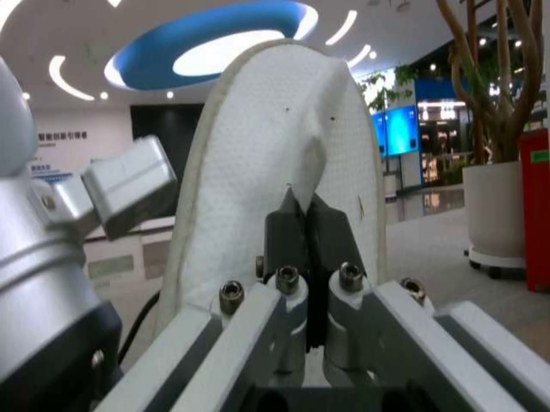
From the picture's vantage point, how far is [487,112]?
1558mm

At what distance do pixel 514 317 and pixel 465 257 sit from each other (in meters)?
0.831

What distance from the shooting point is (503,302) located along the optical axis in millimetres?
1238

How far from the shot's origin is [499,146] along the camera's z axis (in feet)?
4.934

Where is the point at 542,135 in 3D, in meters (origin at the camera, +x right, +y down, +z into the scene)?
(1.179, -0.237, 1.189)

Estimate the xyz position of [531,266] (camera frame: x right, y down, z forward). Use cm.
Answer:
(121.5, 21.2, 128.0)

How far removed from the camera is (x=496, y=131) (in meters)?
1.519

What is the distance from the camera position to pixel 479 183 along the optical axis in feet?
4.874

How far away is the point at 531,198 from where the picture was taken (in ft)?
4.130

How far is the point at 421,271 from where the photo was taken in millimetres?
1763

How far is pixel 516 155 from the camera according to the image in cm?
144.4

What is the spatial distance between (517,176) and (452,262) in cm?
63.1

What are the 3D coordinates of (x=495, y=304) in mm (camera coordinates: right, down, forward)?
(999, 329, 1226)

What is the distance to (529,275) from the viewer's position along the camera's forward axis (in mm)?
1291
